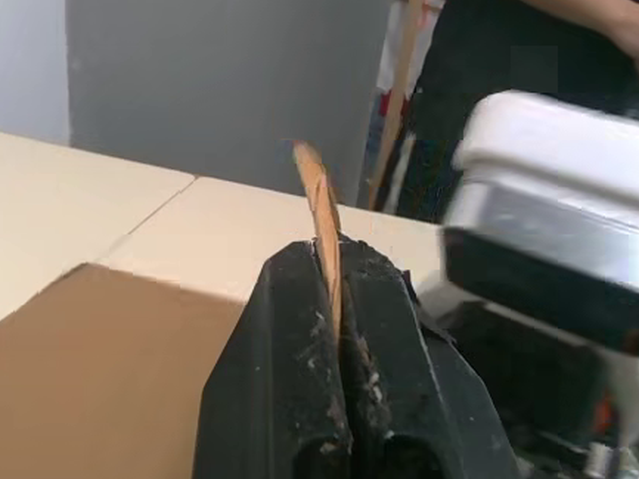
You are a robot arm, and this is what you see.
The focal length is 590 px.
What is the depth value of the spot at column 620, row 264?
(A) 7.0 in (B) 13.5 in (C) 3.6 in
(C)
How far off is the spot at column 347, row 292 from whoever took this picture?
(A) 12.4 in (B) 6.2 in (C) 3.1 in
(C)
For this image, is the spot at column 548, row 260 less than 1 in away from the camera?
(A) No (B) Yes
(A)
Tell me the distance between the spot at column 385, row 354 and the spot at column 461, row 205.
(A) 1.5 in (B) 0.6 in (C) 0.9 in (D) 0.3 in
(A)
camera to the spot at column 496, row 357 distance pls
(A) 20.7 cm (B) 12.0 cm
(B)
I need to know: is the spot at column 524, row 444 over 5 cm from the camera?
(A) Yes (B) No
(A)
